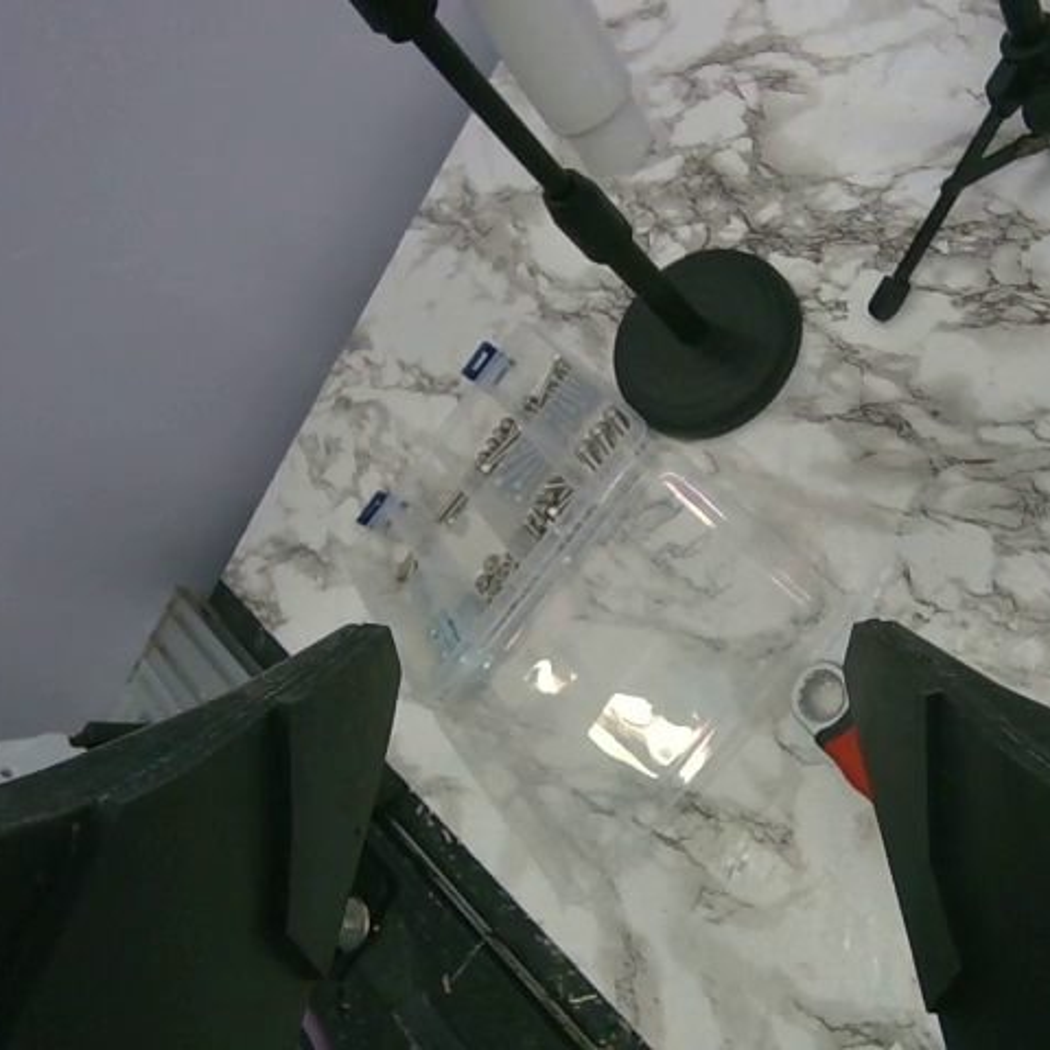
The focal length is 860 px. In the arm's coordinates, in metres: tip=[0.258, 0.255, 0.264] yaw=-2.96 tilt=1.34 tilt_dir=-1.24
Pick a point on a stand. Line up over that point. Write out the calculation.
Stand: at (1046, 60)
Spot straight below the gripper: (984, 791)
Error right in the picture ≈ 0.089 m
Error up in the picture ≈ 0.271 m
Picture right, in the arm's axes = (cos(yaw), sin(yaw)) = (cos(-2.96), sin(-2.96)) = (-0.984, -0.181)
Picture up, in the arm's axes = (-sin(yaw), cos(yaw)) = (0.181, -0.984)
Move = error right * picture right + error up * picture up = 0.089 * (-0.984, -0.181) + 0.271 * (0.181, -0.984) = (-0.039, -0.283) m
Target = tip + move = (0.258, 0.255) + (-0.039, -0.283) = (0.219, -0.028) m
Distance to move = sqrt((-0.039)^2 + (-0.283)^2) = 0.286 m
Lined up to begin with (within 0.02 m)? 0.286 >= 0.02, so no
